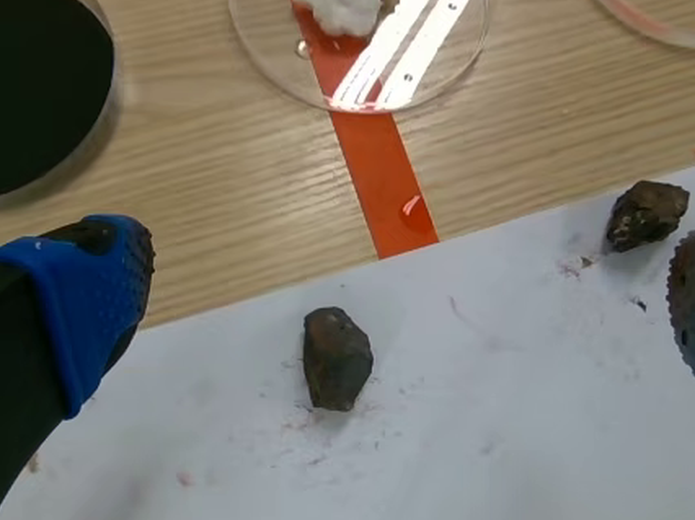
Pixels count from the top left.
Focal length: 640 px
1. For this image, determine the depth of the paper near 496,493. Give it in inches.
I'd say 7.3 inches.
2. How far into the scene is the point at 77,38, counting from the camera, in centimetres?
20.9 centimetres or so.
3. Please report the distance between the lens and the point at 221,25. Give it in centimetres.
Maybe 21.9 centimetres.
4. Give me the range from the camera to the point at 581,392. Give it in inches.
I'd estimate 7.7 inches.
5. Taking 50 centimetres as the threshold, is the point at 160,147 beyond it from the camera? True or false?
False
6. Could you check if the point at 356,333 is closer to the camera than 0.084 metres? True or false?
False
